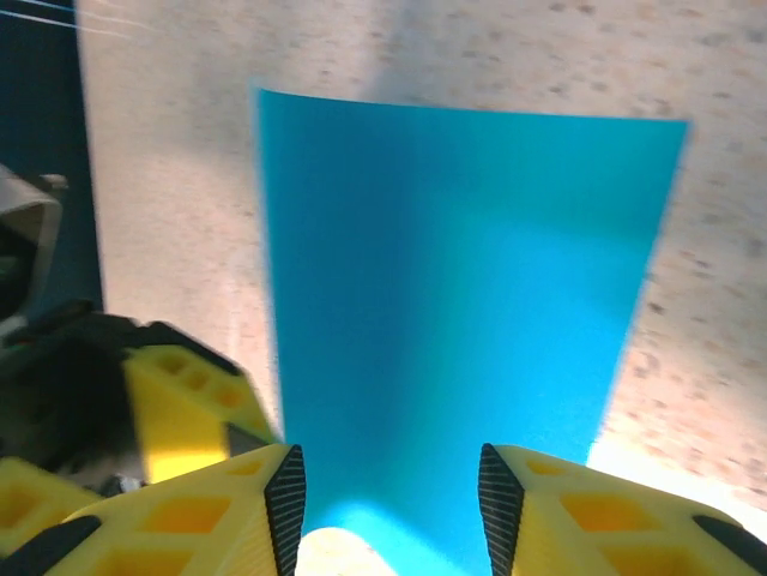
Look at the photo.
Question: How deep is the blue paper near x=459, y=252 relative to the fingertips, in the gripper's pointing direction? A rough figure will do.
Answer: 7 cm.

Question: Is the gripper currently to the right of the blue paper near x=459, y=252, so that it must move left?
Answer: No.

